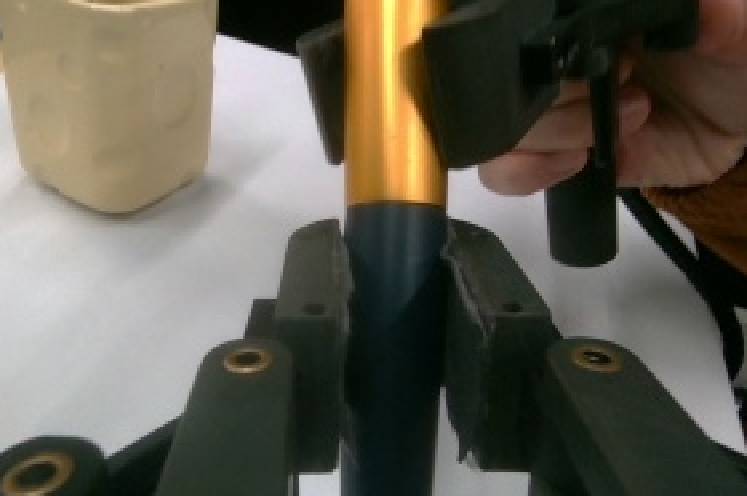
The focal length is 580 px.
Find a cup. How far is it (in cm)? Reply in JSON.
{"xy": [108, 54], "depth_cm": 24.7}
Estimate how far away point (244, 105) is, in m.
0.44
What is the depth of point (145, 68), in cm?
25.9
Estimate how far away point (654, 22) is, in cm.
12.3
